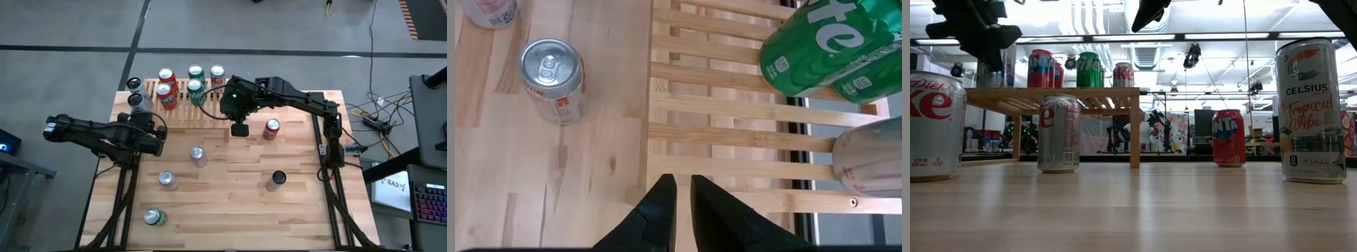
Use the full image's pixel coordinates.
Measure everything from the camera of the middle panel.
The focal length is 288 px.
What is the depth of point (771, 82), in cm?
25.2
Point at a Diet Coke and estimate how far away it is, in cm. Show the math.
Location: (892, 161)
Endpoints: (886, 119), (896, 197)
Span in the image = √((896 − 886)² + (197 − 119)²) = 79 px
Real span ≈ 6.1 cm
Depth = focal length × real span / span in the image = 288 × 6.1 / 79 = 22.2 cm
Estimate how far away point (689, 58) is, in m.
0.259
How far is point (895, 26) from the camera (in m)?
0.162
